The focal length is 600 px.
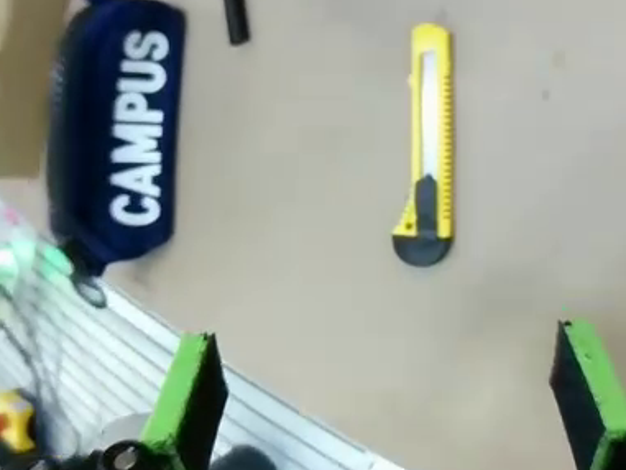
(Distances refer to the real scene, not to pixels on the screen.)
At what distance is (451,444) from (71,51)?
381 millimetres

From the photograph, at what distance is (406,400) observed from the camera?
385 millimetres

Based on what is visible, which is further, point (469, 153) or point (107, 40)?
point (107, 40)

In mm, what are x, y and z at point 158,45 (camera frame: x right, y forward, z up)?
(-122, 440, 145)

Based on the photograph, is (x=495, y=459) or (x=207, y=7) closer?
(x=495, y=459)

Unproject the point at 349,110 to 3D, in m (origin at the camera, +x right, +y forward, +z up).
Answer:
(0.023, 0.382, 0.080)

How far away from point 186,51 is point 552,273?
319 mm

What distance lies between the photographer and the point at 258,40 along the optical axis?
16.35 inches

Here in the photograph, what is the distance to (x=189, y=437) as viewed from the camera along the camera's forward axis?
0.384 feet

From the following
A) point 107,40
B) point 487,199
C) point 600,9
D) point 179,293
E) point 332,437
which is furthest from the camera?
point 332,437

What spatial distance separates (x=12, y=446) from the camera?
869 mm

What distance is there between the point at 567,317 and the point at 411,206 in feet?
0.38

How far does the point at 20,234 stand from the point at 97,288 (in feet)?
1.58

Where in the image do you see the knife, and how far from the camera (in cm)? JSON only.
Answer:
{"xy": [429, 137], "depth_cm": 35.2}

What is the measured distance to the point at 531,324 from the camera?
0.34 m

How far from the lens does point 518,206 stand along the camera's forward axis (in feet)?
1.08

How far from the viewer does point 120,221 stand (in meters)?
0.45

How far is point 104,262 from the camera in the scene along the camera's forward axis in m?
0.45
